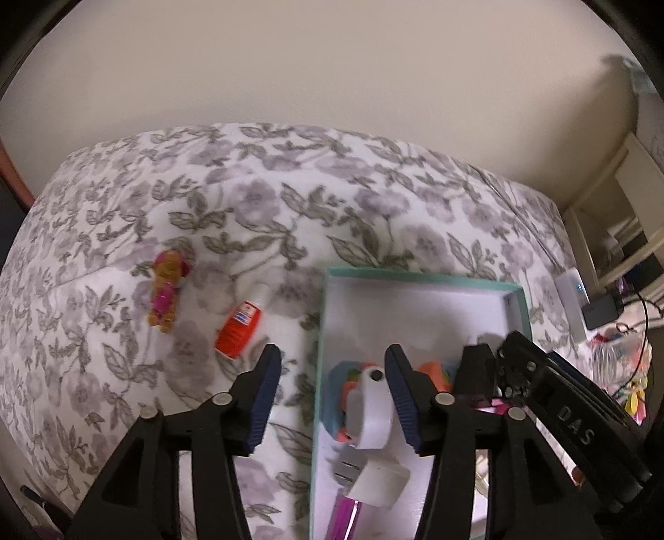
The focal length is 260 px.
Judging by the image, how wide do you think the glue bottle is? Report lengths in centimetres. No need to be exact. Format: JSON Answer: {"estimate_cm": 3}
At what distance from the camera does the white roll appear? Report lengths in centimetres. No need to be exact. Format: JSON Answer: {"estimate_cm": 15}
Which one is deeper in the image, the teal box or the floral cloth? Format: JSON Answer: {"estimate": "floral cloth"}
